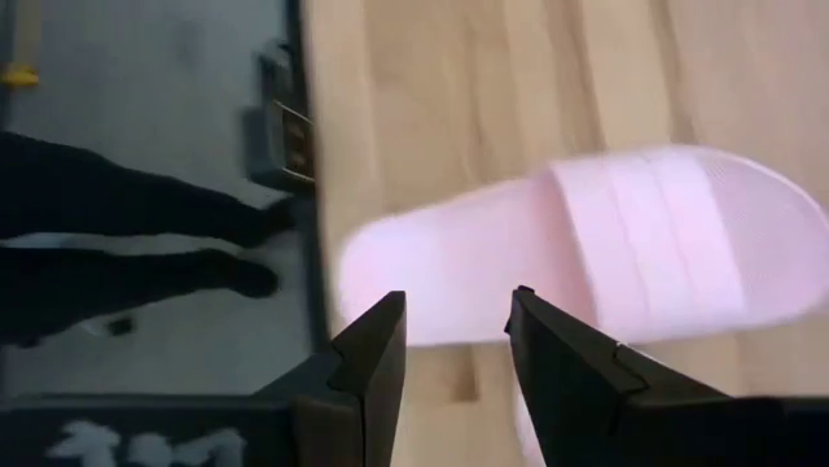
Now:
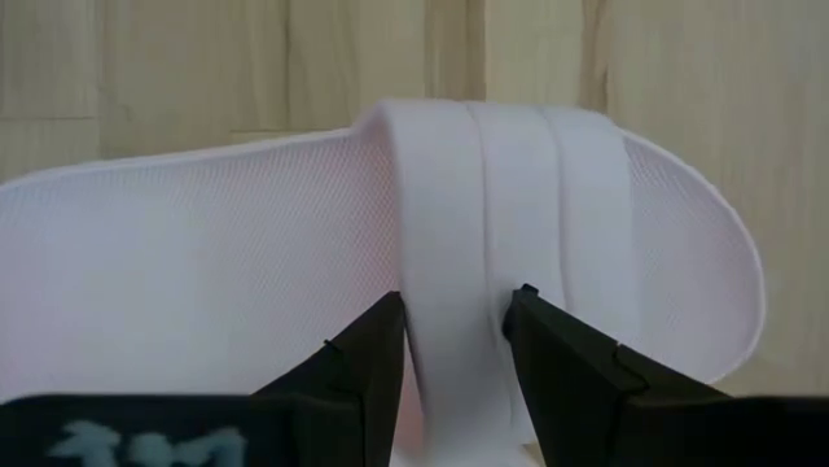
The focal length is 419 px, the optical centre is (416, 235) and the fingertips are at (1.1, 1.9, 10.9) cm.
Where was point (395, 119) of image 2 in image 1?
[559, 174]
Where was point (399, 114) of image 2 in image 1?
[561, 170]
